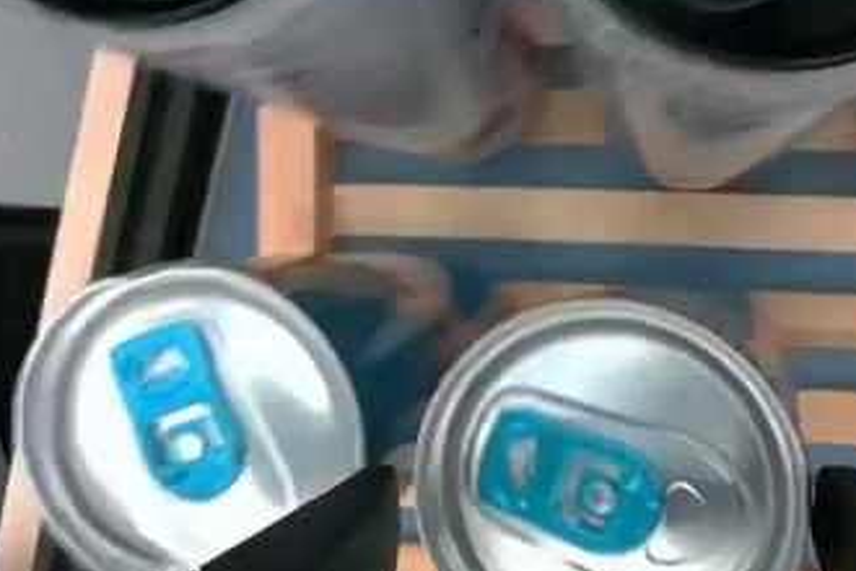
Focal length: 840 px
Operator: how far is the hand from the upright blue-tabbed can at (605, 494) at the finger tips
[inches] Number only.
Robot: 0.2
